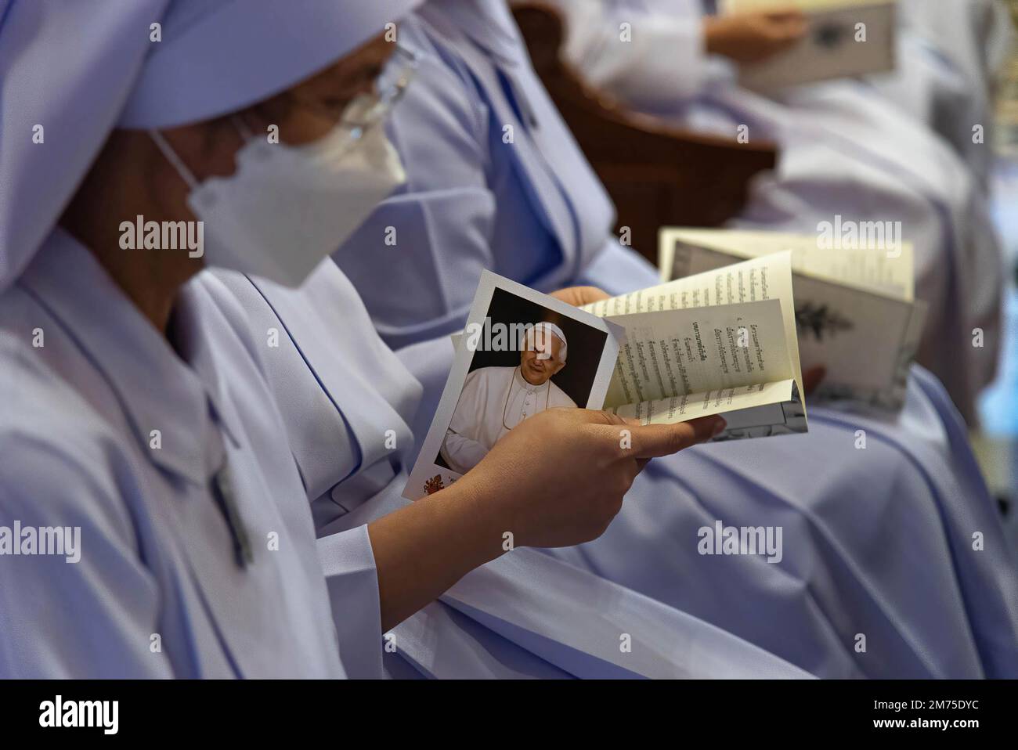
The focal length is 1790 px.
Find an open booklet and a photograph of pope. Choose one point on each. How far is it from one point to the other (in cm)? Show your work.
Open booklet: pixel (827, 305), depth ≈ 139.8 cm
Photograph of pope: pixel (506, 397), depth ≈ 113.0 cm
Difference in the image plane ≈ 26.0 cm
Depth difference = 139.8 − 113.0 = 26.8 cm
Total distance = √(difference in the image plane² + depth difference²) = √(26.0² + 26.8²) = 37.3 cm
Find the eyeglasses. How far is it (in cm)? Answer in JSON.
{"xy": [382, 95], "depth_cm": 105.8}
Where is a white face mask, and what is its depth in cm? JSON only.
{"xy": [289, 200], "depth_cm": 101.7}
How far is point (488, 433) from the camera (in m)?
1.14
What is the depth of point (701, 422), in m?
1.15
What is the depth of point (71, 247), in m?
0.98
